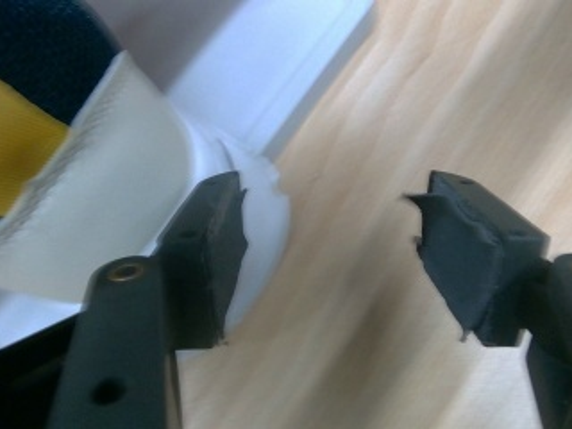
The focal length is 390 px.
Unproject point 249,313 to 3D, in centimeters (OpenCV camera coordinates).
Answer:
(-1.3, 3.6, 14.3)

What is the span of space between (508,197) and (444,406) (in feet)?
0.244

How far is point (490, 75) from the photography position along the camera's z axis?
151 millimetres

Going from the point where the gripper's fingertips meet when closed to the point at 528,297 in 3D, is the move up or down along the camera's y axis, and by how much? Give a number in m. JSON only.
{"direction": "down", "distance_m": 0.021}

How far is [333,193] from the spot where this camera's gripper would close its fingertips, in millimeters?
44

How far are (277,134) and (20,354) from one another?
111mm

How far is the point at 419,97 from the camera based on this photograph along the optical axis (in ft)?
0.510

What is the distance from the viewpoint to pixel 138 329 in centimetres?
6.2

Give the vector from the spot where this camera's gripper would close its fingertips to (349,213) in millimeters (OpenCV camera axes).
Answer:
(13, 4, 39)

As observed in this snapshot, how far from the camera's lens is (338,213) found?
14.7 centimetres

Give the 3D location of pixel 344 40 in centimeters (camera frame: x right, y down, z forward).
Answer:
(2.4, -7.2, 15.8)

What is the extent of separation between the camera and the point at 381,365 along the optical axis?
126 mm

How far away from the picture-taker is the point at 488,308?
7.8cm

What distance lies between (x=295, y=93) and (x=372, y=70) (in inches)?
1.45

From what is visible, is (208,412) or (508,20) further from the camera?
(508,20)

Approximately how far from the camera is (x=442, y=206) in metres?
0.094

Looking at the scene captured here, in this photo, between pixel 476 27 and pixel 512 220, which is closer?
pixel 512 220

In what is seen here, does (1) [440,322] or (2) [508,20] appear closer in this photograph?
(1) [440,322]

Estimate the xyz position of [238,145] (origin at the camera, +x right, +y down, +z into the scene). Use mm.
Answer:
(-18, -27, 154)

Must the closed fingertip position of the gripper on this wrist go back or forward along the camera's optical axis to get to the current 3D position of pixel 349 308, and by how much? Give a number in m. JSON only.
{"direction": "forward", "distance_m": 0.028}

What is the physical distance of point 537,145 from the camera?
0.451ft

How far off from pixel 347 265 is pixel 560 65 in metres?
0.115

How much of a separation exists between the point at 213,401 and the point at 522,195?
0.429 feet

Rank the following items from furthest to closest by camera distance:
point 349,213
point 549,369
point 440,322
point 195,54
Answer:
point 195,54 > point 349,213 > point 440,322 > point 549,369

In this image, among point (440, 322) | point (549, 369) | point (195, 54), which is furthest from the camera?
point (195, 54)

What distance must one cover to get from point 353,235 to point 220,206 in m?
0.066

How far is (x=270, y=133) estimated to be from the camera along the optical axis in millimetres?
154
